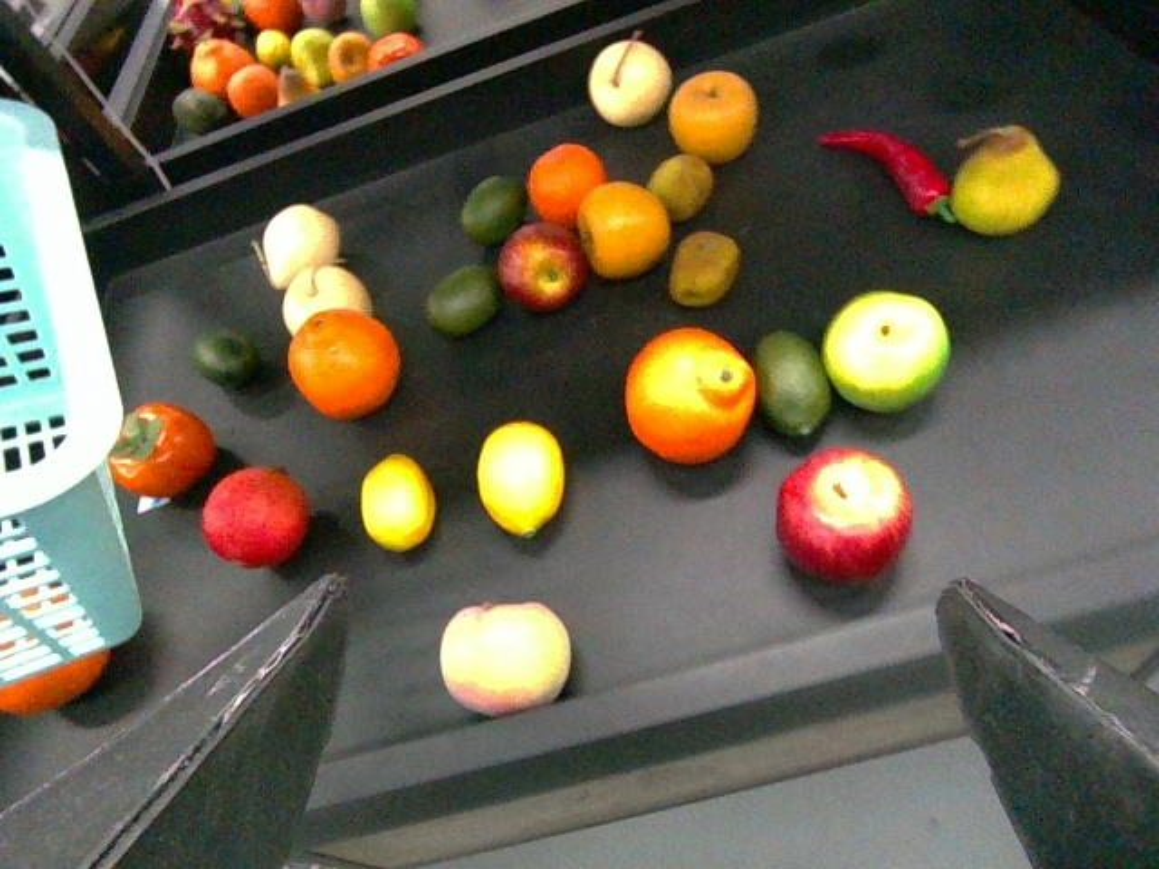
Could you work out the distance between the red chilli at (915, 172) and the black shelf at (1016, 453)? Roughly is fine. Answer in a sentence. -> Taking depth into account, the red chilli at (915, 172) and the black shelf at (1016, 453) are 28 cm apart.
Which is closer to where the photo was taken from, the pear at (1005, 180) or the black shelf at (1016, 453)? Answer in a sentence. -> Out of the pear at (1005, 180) and the black shelf at (1016, 453), closest to the camera is the black shelf.
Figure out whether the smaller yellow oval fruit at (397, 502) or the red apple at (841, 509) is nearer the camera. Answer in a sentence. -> The nearer to the camera, of the red apple at (841, 509) and the smaller yellow oval fruit at (397, 502), is the red apple.
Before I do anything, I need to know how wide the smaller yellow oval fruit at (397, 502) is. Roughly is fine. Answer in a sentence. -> The estimated width of the smaller yellow oval fruit at (397, 502) is 6 cm.
